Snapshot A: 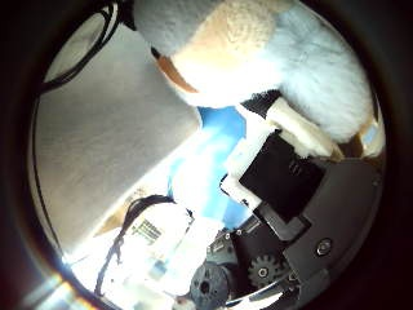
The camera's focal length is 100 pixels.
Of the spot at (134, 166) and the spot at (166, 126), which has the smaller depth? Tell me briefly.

The spot at (134, 166), I think.

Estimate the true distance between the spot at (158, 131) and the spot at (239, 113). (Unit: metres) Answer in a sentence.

I get 0.070 meters.

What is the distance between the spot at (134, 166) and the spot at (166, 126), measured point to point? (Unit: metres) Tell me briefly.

Around 0.036 meters, point to point.

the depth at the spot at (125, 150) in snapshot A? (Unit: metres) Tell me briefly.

About 0.046 meters.

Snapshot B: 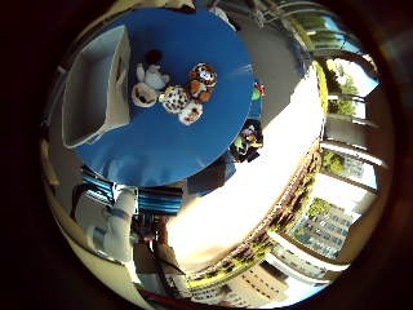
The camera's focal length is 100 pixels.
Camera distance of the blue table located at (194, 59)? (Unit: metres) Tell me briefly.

Roughly 0.332 meters from the viewpoint.

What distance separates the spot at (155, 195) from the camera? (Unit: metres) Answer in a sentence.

I'd say 0.395 meters.

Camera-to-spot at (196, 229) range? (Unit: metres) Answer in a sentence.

I'd say 1.358 meters.

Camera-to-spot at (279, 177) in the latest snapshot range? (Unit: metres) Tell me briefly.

About 2.639 meters.

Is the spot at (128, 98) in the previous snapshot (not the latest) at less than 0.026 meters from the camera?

Nope.

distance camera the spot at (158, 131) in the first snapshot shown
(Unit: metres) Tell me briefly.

Depth: 0.064 meters.

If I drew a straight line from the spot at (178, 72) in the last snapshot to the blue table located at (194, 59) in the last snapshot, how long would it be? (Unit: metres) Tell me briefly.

Just about 0.102 meters.

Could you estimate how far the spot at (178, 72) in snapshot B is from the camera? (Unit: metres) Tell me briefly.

Close to 0.320 meters.

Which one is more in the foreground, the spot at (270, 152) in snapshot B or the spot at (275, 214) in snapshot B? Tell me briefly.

Looks like the spot at (270, 152) in snapshot B.

